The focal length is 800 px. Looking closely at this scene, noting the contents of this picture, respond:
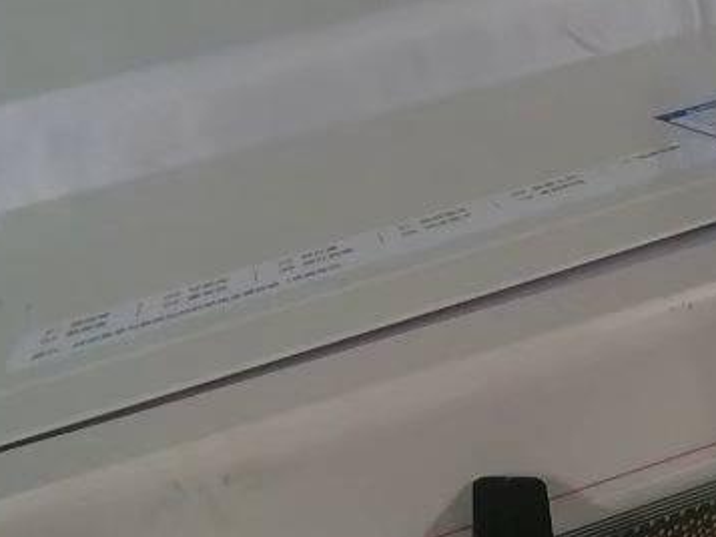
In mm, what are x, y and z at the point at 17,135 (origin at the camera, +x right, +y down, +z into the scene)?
(-198, -79, 488)

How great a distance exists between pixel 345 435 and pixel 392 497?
0.018m

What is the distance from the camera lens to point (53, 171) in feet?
1.616

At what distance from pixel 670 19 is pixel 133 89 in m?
0.348

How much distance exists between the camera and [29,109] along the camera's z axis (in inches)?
19.36

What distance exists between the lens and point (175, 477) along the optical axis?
0.572 ft

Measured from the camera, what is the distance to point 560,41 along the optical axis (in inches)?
19.63

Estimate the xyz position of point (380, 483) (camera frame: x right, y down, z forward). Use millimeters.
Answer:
(5, 46, 175)

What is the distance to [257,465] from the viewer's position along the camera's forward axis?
174mm

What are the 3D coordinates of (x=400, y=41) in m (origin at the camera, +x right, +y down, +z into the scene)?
(0.026, -0.142, 0.489)

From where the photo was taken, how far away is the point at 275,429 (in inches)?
6.83

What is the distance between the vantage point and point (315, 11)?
2.388 feet

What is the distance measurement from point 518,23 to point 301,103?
0.147 meters

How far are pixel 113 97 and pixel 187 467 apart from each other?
36.6cm

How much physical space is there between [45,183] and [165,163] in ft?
0.231

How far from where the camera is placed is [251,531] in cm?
17.7

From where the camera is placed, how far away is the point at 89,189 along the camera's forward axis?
47.8 centimetres
